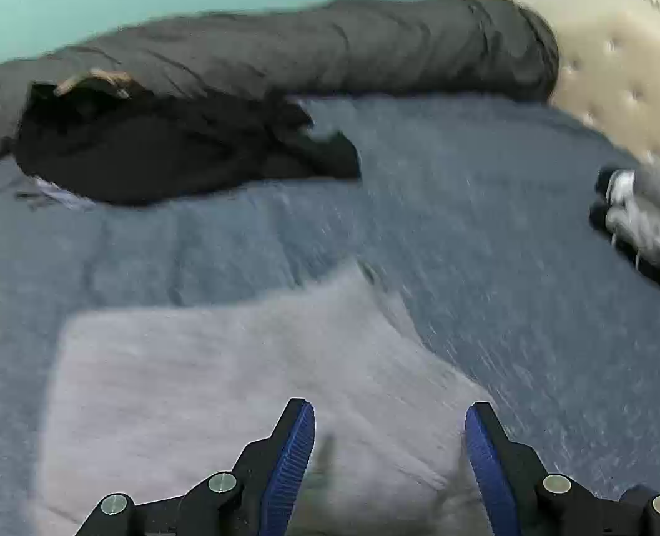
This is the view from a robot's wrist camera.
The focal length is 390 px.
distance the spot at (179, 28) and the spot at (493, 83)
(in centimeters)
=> 74.4 centimeters
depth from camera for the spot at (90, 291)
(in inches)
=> 12.6 inches
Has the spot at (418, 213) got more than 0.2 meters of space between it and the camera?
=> yes
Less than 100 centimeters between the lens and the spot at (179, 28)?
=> yes
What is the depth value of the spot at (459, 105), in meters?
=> 0.770 meters
